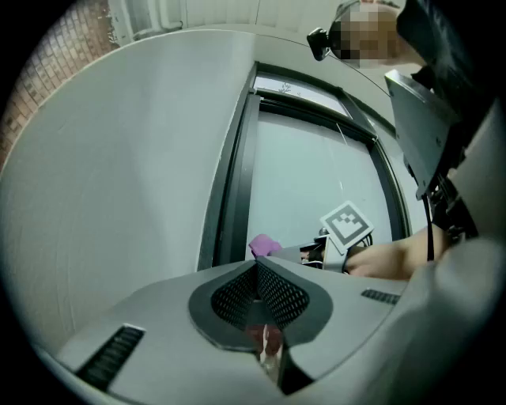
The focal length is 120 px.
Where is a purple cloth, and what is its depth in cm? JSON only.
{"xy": [263, 245], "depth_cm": 24.2}
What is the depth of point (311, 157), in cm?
49.2
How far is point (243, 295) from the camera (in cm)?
8.3
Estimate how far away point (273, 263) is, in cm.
9.5
